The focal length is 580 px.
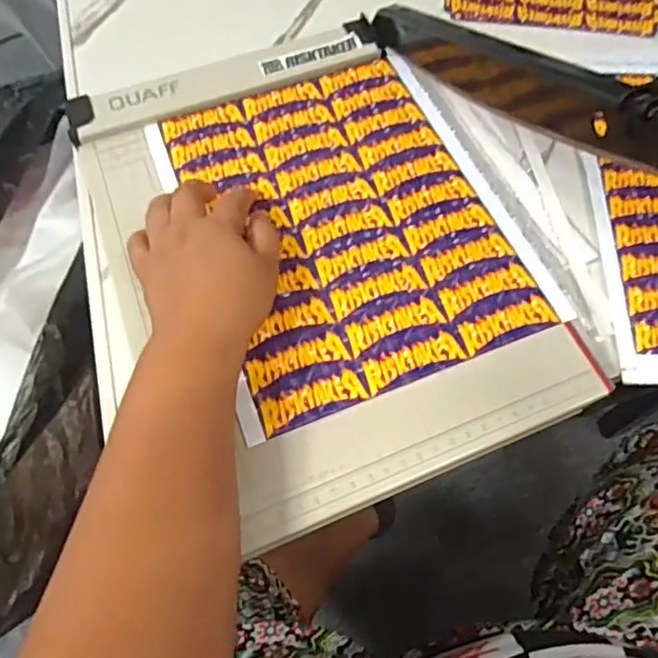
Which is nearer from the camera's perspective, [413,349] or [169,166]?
[413,349]

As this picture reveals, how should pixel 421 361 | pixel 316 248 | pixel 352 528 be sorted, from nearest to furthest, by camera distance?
pixel 421 361, pixel 316 248, pixel 352 528

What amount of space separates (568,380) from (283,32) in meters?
0.406

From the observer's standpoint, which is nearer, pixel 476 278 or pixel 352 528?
pixel 476 278

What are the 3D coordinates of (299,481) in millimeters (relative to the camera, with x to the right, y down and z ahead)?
(-15, 81, 315)

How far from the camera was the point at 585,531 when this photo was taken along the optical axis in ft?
1.568

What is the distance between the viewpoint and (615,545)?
444mm

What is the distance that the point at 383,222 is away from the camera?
389 mm

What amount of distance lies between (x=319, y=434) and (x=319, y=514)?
43mm

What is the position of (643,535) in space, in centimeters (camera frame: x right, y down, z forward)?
(23.7, 15.5, 43.2)

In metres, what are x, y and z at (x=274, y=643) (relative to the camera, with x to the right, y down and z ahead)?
(-0.040, 0.232, 0.439)

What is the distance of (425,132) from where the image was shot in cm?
41.9

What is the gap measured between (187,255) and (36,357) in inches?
5.78

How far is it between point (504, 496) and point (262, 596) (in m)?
0.466

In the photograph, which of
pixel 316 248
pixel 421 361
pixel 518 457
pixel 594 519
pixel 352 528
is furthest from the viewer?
pixel 518 457

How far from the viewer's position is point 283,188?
405 mm

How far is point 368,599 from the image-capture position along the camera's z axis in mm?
764

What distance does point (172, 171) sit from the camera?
414 millimetres

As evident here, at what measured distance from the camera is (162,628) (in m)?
0.232

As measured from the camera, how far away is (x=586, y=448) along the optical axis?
0.850m

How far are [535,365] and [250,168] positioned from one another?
0.237 m

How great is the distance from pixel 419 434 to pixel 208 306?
135 mm

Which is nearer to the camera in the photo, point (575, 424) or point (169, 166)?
point (169, 166)
